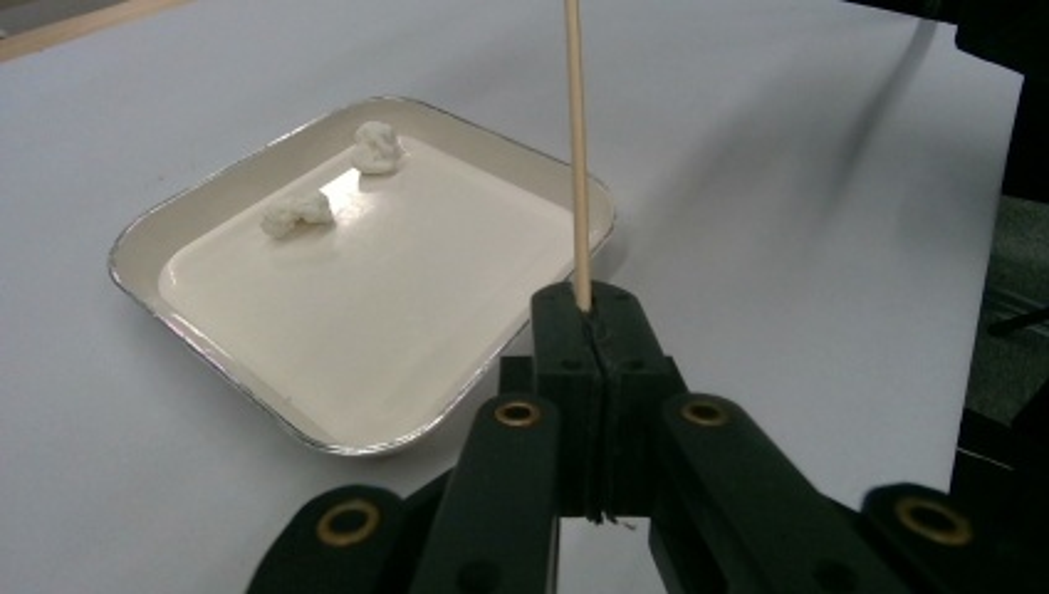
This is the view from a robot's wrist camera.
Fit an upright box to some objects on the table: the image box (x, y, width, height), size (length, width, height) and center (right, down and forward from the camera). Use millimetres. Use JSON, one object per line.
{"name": "white tray", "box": [109, 99, 463, 356], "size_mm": [149, 141, 15], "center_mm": [-60, -24, 215]}

